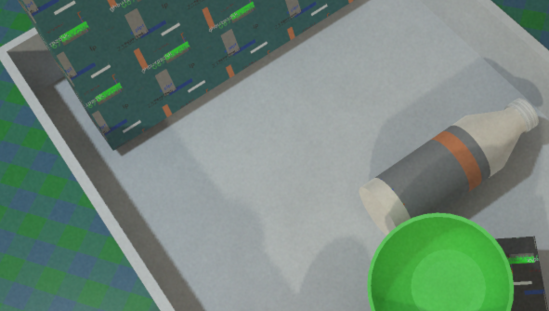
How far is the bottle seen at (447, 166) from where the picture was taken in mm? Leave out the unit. 707
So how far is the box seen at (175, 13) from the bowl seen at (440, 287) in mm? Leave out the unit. 336
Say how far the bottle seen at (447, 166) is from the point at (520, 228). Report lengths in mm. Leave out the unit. 90
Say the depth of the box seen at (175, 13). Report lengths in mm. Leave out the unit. 762
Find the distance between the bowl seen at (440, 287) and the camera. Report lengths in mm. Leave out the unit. 673
